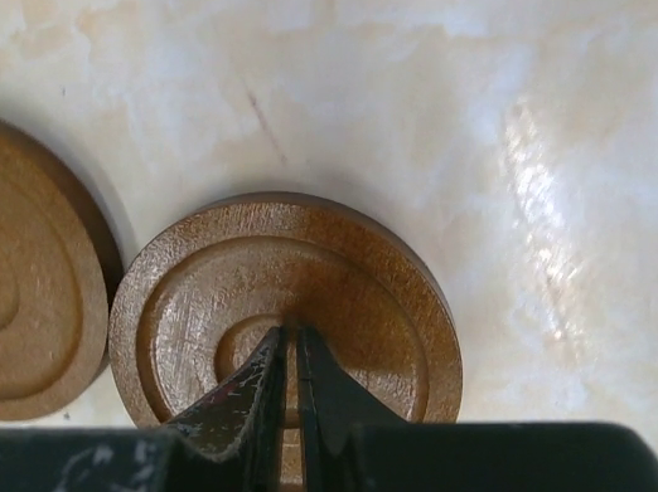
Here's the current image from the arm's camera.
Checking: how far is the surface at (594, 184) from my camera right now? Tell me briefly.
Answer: It's roughly 0.131 m from the lens.
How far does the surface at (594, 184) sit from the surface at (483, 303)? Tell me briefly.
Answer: About 0.043 m.
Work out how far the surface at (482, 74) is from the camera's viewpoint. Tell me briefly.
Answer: Looks like 0.126 m.
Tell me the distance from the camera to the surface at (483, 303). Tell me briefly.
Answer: Roughly 0.144 m from the viewpoint.
